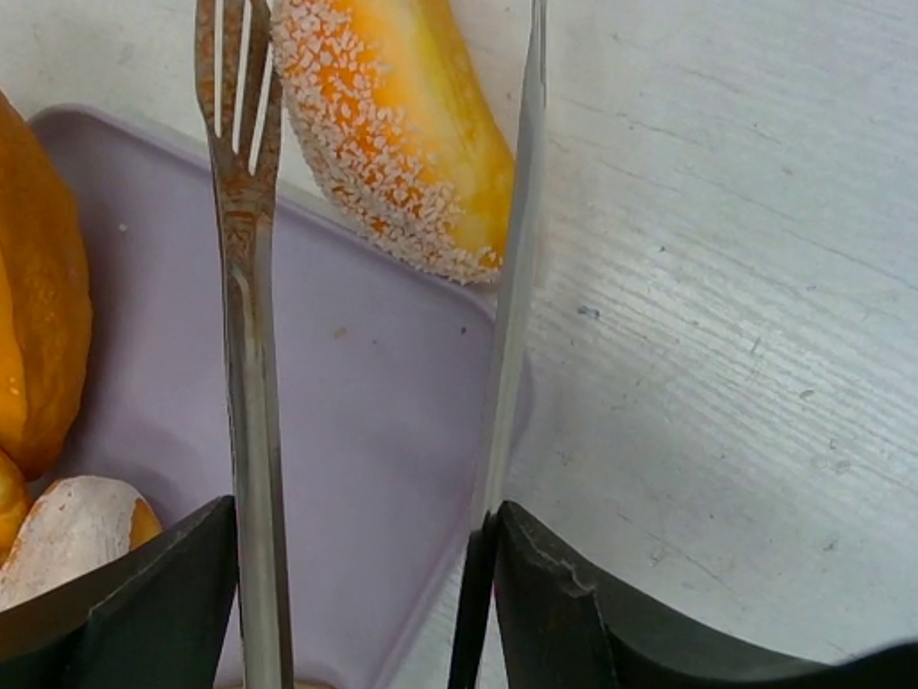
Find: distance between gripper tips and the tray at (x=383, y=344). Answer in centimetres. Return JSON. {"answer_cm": 9.8}
